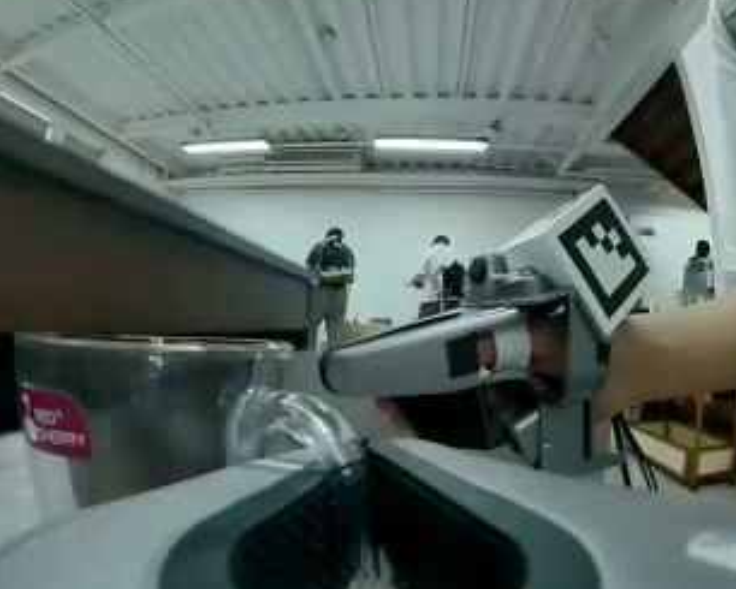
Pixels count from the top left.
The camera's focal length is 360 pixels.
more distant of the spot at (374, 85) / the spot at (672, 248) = The spot at (672, 248)
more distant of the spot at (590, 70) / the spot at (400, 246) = The spot at (400, 246)
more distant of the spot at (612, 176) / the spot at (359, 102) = The spot at (612, 176)
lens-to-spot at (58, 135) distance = 3.21 m
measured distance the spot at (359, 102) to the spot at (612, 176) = 3.32 m
